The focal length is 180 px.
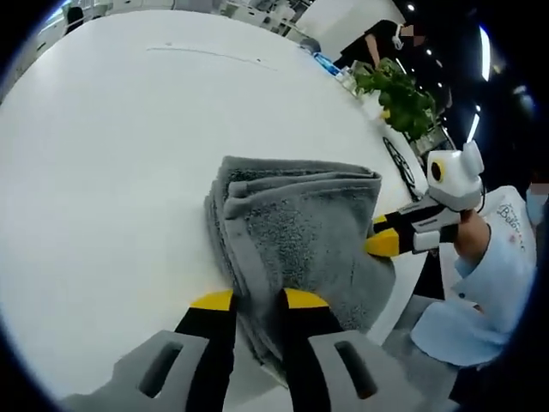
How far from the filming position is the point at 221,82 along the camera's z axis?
0.21 metres

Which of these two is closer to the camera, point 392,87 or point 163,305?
point 163,305

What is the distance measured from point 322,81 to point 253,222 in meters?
0.56

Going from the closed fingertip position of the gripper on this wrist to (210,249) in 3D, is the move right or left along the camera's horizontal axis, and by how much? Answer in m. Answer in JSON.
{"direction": "left", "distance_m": 0.040}

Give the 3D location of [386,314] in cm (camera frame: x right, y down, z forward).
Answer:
(18.5, 16.5, 20.6)

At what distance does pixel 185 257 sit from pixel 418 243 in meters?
0.22

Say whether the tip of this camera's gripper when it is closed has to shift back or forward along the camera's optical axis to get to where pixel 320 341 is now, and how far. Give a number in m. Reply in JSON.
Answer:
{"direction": "back", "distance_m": 0.068}

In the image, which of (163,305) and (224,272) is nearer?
(163,305)

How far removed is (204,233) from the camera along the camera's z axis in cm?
13.0

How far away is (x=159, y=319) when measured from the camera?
8.9cm

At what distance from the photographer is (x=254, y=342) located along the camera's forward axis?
4.21 inches

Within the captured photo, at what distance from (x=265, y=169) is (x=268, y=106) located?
16.0 centimetres

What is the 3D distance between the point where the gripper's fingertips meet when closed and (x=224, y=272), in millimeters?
30

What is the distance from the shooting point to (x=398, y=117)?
44.1 cm

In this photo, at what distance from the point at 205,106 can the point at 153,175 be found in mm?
108

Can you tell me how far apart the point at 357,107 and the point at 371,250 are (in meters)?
0.59

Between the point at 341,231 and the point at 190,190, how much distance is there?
13.5 cm

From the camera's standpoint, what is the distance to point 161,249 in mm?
109

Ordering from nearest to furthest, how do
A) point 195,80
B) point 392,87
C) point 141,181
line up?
point 141,181 → point 195,80 → point 392,87

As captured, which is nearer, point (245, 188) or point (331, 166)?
point (245, 188)

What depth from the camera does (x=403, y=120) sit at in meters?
0.43

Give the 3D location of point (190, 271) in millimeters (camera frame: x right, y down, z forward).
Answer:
(-55, 43, 114)

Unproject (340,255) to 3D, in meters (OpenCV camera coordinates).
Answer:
(0.063, 0.040, 0.147)

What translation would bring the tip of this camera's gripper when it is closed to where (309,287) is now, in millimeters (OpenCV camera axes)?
(33, 7, 1)

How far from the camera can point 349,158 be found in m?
0.30

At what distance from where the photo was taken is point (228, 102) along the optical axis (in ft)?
0.65

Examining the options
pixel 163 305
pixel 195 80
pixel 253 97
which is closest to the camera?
pixel 163 305
